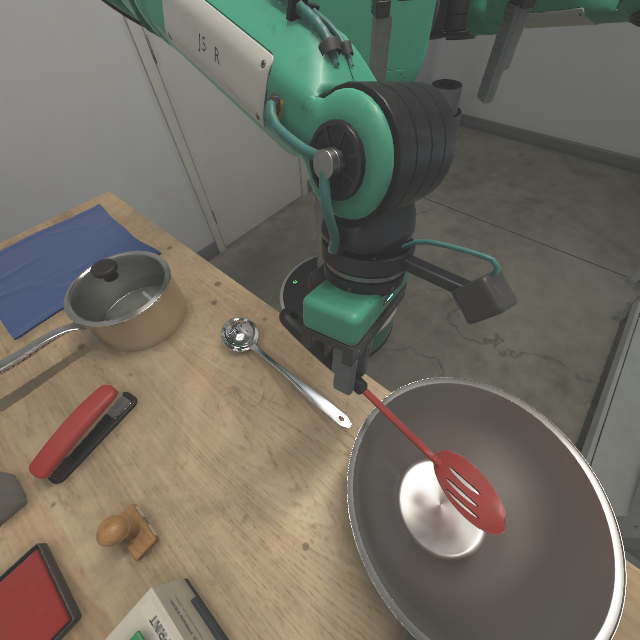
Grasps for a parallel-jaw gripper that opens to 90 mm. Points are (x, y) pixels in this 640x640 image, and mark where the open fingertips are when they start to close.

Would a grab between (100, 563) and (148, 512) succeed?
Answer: Yes

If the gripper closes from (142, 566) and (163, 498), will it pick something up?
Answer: No

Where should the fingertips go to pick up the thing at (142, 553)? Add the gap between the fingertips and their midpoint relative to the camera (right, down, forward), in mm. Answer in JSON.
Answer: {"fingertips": [[96, 556], [143, 506]], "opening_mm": 64, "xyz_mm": [-242, 255, 365]}

